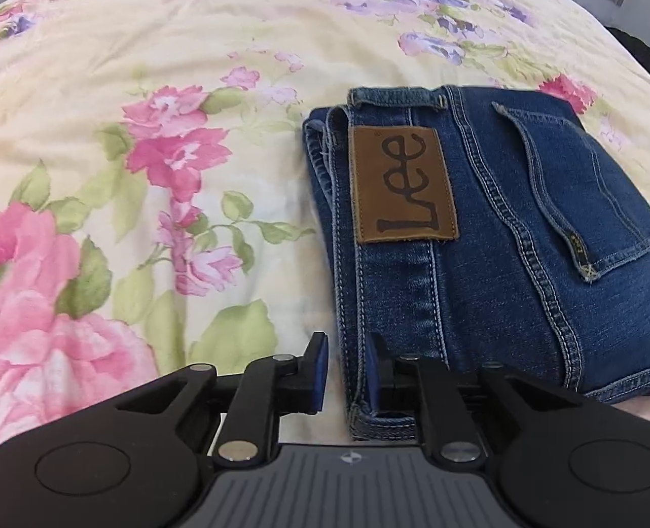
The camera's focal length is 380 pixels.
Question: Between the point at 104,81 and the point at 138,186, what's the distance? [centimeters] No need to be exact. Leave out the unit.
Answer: 15

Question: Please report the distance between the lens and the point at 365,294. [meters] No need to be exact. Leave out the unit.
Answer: 0.18

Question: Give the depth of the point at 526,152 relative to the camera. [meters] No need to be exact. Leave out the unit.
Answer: 0.21

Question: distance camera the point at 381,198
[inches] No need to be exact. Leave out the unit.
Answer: 8

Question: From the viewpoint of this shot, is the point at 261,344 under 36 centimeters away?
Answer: Yes

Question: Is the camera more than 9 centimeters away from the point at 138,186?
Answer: Yes

